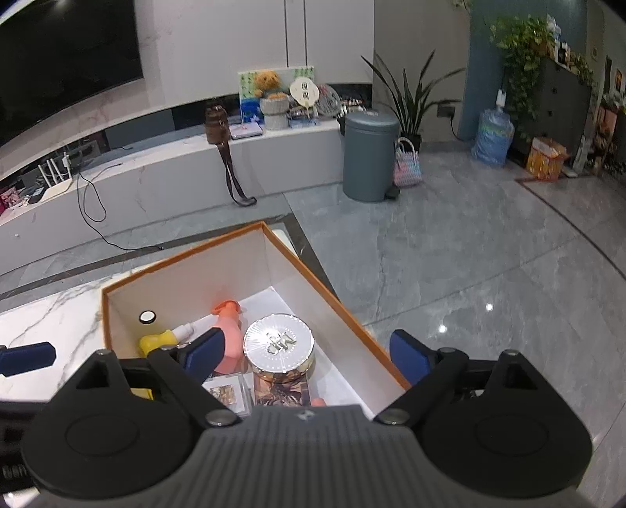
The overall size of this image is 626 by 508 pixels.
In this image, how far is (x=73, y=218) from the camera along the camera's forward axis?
107.2 centimetres

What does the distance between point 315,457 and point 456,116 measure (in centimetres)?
219.4

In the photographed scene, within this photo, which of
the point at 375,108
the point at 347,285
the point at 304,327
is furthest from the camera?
the point at 375,108

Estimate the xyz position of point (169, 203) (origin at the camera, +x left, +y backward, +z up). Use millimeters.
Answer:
(641, -1234, 280)

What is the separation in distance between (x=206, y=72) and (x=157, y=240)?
821 millimetres

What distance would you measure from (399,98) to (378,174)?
1.699 ft

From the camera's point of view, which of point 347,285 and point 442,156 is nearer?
point 347,285

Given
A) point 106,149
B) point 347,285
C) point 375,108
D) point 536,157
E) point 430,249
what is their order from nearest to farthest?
point 347,285 < point 430,249 < point 106,149 < point 375,108 < point 536,157

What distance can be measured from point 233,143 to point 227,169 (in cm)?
12.0

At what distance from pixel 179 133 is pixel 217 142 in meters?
0.344

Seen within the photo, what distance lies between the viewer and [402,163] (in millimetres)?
1343

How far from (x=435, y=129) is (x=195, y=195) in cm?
156.4

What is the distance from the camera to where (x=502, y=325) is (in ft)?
2.582

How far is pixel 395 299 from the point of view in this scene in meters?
0.896

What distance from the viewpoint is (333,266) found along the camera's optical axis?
101.3 centimetres

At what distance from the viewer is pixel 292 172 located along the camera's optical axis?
134.0 centimetres

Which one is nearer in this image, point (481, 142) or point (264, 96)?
point (264, 96)

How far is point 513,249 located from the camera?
1.052 m

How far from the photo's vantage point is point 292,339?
291mm

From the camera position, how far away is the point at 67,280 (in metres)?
0.997

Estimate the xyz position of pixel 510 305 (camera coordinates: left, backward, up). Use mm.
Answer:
(-705, -842, -145)

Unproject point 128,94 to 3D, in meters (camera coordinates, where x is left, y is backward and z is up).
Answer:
(0.858, -1.028, 0.810)
